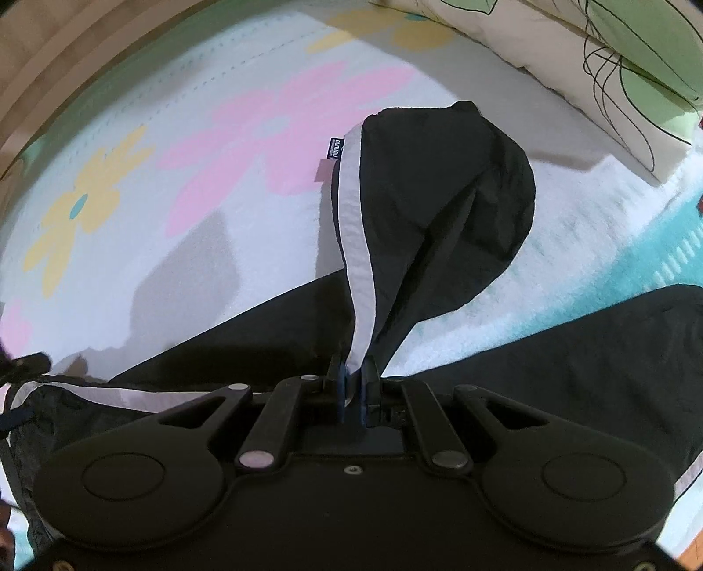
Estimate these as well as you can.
(1) Say whether pixel (320,130) is located less than 600 millimeters from the camera that shot this. Format: JSON
Solution: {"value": true}
(2) Pixel (219,56) vs pixel (557,228): is the first one nearer the camera? Format: JSON
Solution: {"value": false}
(3) what depth is pixel (154,149) at
Report lengths in millimetres. Format: JSON
Solution: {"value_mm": 443}
(4) How far does the camera sit from pixel (562,444) (millimetres)? Format: JSON
Solution: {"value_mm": 54}
(5) Distance of pixel (179,56) from the lens (millimetres)? Format: JSON
Solution: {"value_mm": 612}
(6) Depth estimate for pixel (291,215), please. Report lengths in millimetres. Format: JSON
Solution: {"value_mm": 310}
(7) Kindly provide the distance between pixel (219,56) and pixel (562,444). Report lengths in millimetres. Format: JSON
Solution: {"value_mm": 799}
